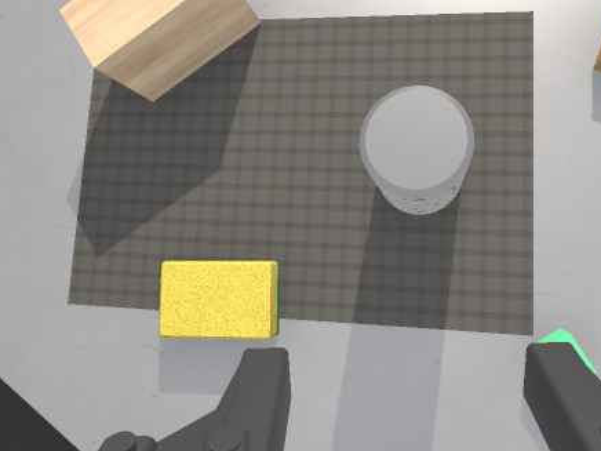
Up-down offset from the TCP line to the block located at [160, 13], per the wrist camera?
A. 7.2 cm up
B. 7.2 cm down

A. 7.2 cm up

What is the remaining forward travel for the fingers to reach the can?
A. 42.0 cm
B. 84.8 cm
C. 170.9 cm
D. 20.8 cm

D. 20.8 cm

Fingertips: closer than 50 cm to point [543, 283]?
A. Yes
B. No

A. Yes

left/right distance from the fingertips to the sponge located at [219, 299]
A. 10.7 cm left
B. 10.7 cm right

A. 10.7 cm left

